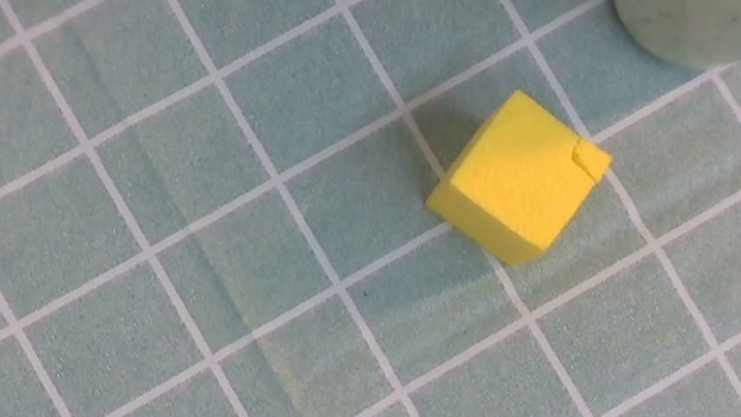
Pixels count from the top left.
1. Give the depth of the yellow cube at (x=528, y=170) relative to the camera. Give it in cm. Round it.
In this image, the depth of the yellow cube at (x=528, y=170) is roughly 31 centimetres.
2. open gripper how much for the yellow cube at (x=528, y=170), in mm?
A grasp on the yellow cube at (x=528, y=170) requires a jaw opening of about 37 millimetres.
